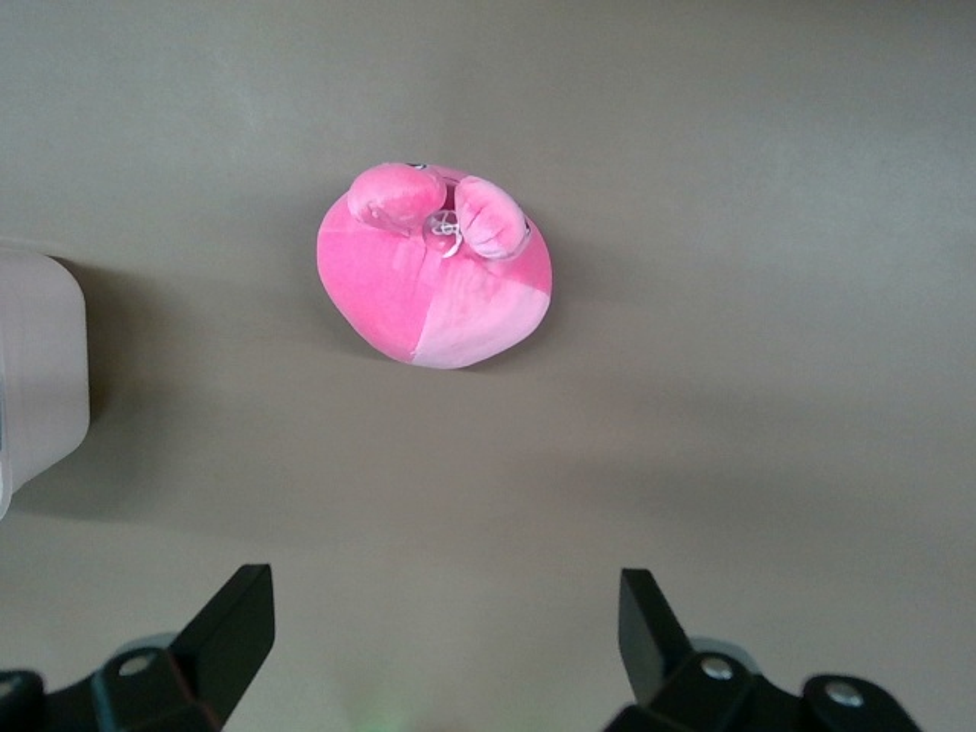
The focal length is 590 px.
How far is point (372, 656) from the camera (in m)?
0.622
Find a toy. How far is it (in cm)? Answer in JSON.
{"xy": [435, 292], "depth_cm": 38.6}
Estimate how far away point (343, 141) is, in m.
0.510
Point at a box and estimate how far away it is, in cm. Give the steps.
Location: (38, 368)
Endpoints: (44, 256), (44, 470)
Apparent size = 470 − 256 = 214 px
Physical size ≈ 18.2 cm
Distance = focal length × physical size ÷ apparent size = 590 × 18.2 ÷ 214 = 50.2 cm
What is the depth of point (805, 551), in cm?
59.3
